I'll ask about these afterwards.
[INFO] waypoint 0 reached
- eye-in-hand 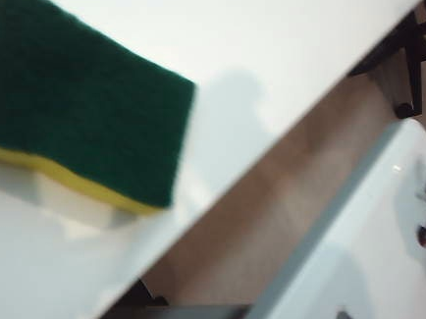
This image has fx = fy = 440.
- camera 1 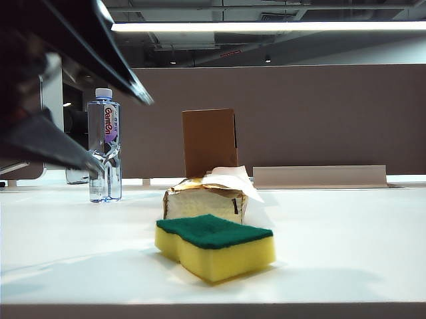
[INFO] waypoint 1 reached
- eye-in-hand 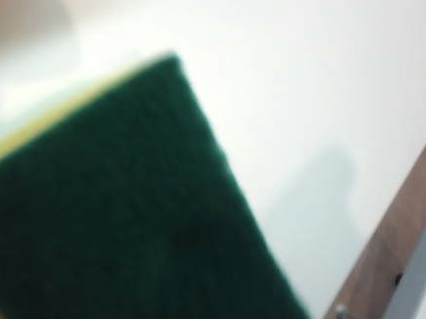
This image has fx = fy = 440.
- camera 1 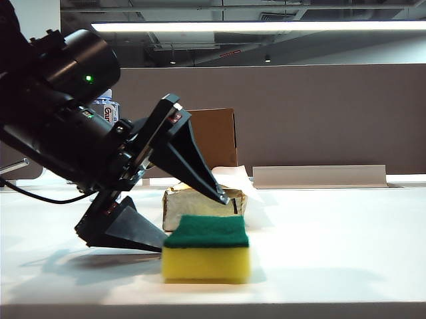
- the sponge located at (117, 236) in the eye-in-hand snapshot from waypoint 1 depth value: 0.124 m.
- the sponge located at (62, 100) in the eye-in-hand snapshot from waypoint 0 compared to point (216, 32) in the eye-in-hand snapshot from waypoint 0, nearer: The sponge located at (62, 100) in the eye-in-hand snapshot from waypoint 0.
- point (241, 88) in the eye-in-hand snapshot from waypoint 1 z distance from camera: 0.176 m.
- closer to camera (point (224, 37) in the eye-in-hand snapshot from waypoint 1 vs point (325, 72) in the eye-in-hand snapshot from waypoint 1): Point (224, 37) in the eye-in-hand snapshot from waypoint 1.
